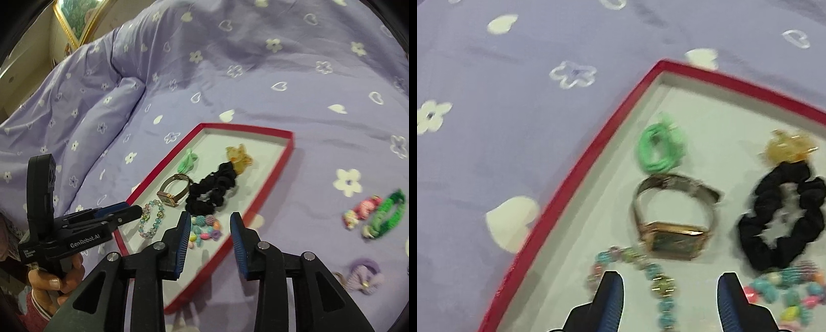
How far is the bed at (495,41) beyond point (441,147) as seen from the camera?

Roughly 85 millimetres.

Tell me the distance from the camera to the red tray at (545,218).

Roughly 176 millimetres.

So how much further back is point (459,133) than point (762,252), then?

Roughly 69 millimetres.

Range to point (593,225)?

Roughly 198 millimetres.

